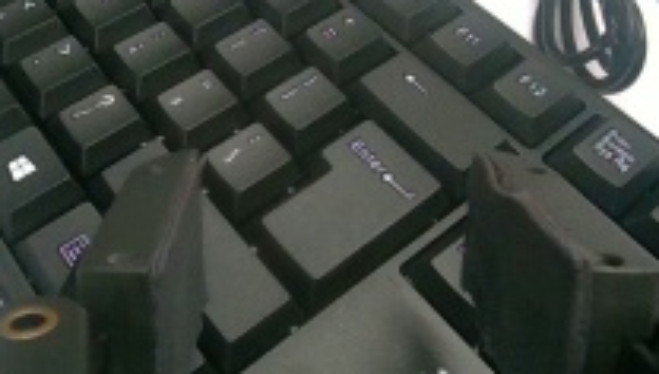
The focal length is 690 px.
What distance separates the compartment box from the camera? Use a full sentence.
This photo doesn't show any compartment box.

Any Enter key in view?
yes

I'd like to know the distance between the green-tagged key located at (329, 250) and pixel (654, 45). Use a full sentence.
I don't see a green-tagged key.

